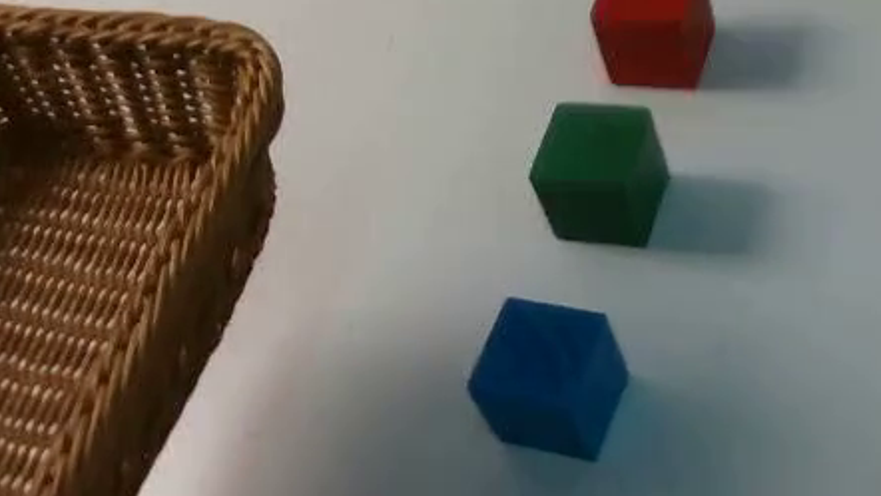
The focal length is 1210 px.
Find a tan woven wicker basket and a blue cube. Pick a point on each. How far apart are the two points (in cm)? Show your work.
Tan woven wicker basket: at (112, 176), depth: about 51.4 cm
Blue cube: at (551, 375), depth: about 51.3 cm
Gap in the image plane: about 20.2 cm
Depth gap = 51.4 - 51.3 = 0.1 cm
Total distance = sqrt(gap in the image plane^2 + depth gap^2) = sqrt(20.2^2 + 0.1^2) = 20.2 cm
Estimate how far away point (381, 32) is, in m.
0.74
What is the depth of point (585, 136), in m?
0.58
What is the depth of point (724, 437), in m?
0.54
